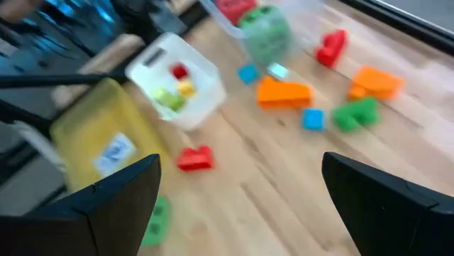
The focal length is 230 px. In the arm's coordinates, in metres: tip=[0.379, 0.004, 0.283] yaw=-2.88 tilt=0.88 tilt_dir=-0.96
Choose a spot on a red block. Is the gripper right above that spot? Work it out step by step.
Red block: pixel (328, 52)
Where the gripper would land: (305, 216)
Error right in the image ≈ 0.082 m
Error up in the image ≈ 0.272 m
Image right, in the arm's axes = (cos(yaw), sin(yaw)) = (cos(-2.88), sin(-2.88)) = (-0.966, -0.259)
Image up, in the arm's axes = (-sin(yaw), cos(yaw)) = (0.259, -0.966)
Move = error right * image right + error up * image up = 0.082 * (-0.966, -0.259) + 0.272 * (0.259, -0.966) = (-0.009, -0.284) m
Target = tip + move = (0.379, 0.004) + (-0.009, -0.284) = (0.370, -0.280) m
Length of the move = sqrt((-0.009)^2 + (-0.284)^2) = 0.284 m
Lined up (within 0.02 m)? 0.284 >= 0.02, so no
